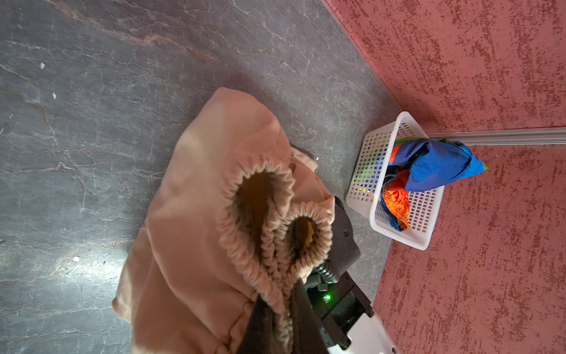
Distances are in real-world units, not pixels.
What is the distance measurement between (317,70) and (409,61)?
0.856ft

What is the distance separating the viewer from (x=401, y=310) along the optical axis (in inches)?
25.91

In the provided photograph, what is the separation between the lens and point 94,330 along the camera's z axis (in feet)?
0.867

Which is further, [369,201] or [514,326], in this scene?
[514,326]

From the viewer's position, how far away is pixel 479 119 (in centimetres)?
59.2

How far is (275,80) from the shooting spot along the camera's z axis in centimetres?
37.9

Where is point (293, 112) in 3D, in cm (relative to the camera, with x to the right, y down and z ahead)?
(2.6, -12.2, 40.9)

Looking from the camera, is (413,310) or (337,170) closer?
(337,170)

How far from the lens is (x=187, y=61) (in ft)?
0.964

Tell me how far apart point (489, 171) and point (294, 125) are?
65.6 cm

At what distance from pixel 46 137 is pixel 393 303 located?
0.915 meters

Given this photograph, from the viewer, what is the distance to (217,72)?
0.319 metres

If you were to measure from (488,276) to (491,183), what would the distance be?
254mm

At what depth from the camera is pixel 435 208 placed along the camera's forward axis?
614 millimetres

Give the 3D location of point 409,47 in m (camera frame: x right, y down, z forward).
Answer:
(0.304, -0.282, 0.465)

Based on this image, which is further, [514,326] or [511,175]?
[511,175]

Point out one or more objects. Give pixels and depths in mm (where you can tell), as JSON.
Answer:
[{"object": "table", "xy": [91, 122], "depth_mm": 243}, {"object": "beige shorts", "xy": [199, 245]}]

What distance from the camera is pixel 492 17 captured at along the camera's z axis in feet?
1.168
